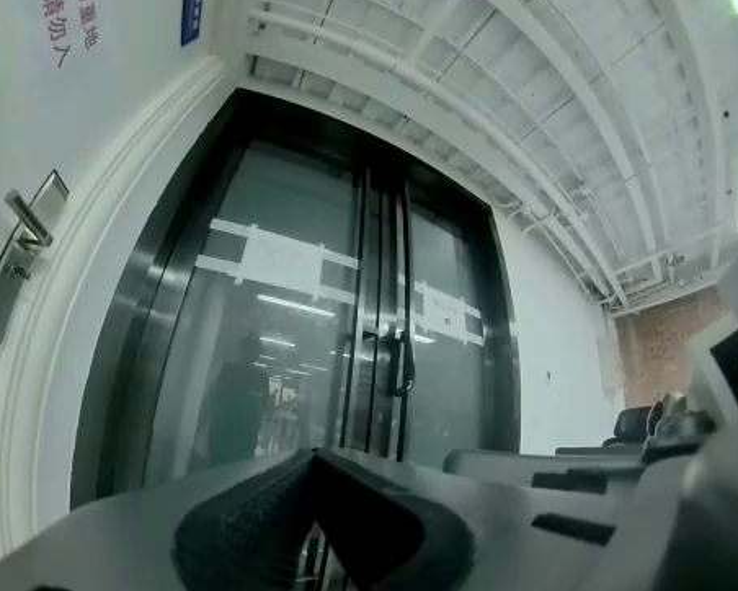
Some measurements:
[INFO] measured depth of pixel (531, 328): 158.1 centimeters
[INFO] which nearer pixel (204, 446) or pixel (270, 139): Pixel (204, 446)
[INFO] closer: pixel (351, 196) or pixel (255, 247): Pixel (255, 247)
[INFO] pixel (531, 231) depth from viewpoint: 215.2 centimeters
